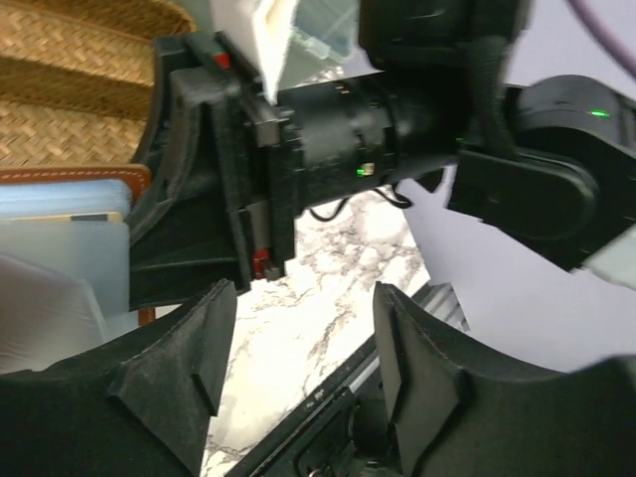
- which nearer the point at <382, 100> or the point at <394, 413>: The point at <394, 413>.
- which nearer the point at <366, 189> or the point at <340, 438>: The point at <366, 189>.
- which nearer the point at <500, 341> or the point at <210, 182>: The point at <210, 182>.
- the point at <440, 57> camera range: 15.8 cm.
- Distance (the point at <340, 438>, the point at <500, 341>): 35.3 cm.
